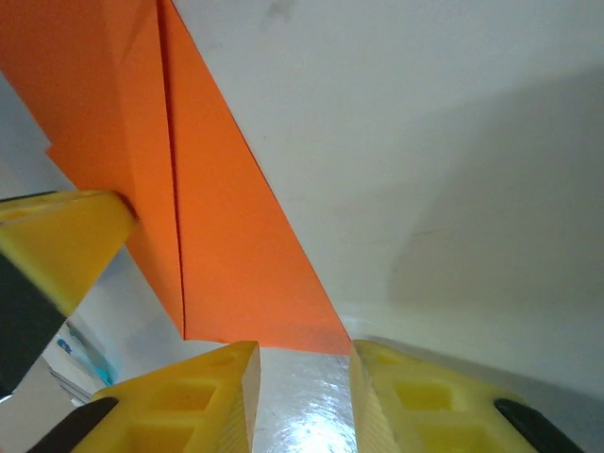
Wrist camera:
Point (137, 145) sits 113 millimetres from the camera.
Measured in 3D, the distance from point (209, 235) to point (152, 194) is 26 millimetres.
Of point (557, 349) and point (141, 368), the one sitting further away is point (141, 368).
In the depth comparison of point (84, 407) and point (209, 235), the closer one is point (84, 407).
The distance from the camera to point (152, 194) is 123 millimetres.
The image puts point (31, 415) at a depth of 622 millimetres.
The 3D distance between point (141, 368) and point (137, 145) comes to 194 millimetres.
